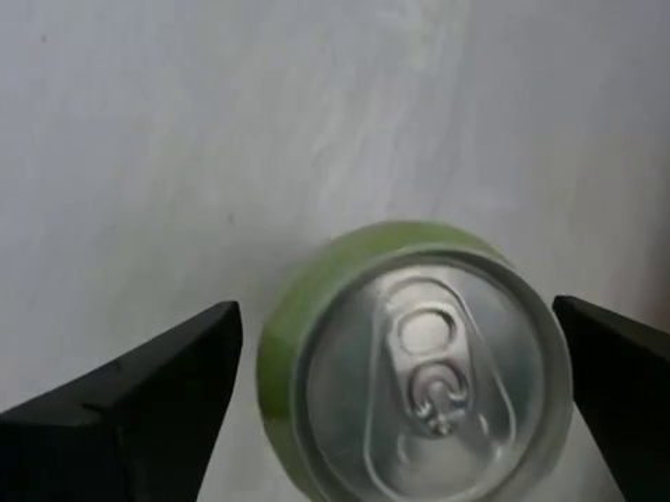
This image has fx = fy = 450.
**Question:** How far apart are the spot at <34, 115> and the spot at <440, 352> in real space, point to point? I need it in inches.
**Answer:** roughly 7.6 in

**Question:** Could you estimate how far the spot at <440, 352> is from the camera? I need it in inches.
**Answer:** About 3.2 in.

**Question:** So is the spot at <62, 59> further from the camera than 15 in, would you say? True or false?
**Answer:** false

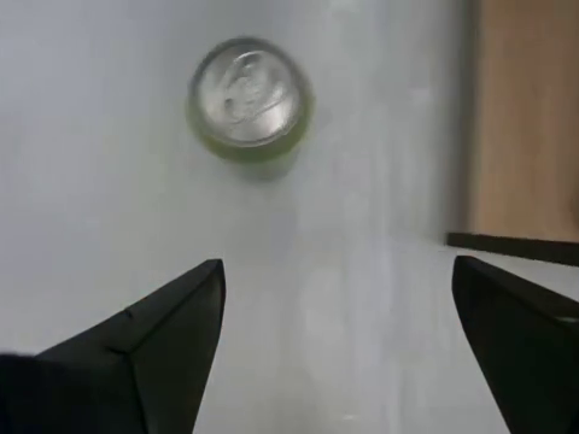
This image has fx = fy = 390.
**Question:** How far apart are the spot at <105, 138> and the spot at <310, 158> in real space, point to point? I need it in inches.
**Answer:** roughly 6.5 in

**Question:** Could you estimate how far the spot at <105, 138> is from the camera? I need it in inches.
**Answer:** About 12.3 in.

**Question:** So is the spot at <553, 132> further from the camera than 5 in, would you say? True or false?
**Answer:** true

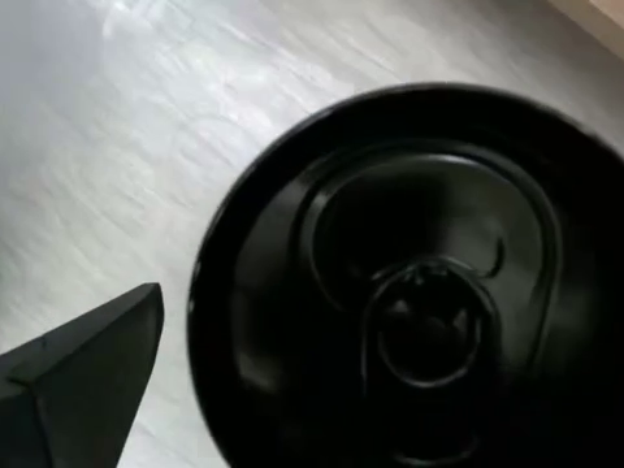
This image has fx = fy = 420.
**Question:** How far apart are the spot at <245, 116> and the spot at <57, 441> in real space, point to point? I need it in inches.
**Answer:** roughly 6.8 in

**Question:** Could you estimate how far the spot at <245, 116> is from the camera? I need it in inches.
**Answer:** About 8.1 in.

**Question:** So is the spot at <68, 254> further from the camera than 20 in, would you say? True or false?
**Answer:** false

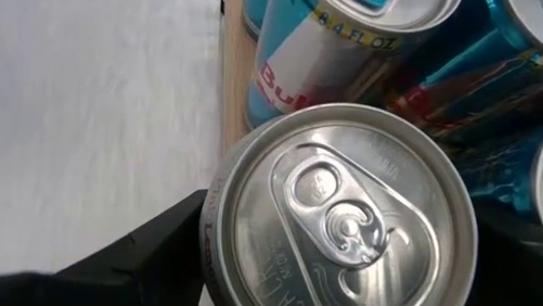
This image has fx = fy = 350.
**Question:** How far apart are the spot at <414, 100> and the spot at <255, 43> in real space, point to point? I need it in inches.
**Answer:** roughly 4.7 in

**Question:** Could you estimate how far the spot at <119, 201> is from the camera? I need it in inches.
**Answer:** About 9.5 in.

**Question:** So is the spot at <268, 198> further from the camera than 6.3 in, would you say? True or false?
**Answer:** false

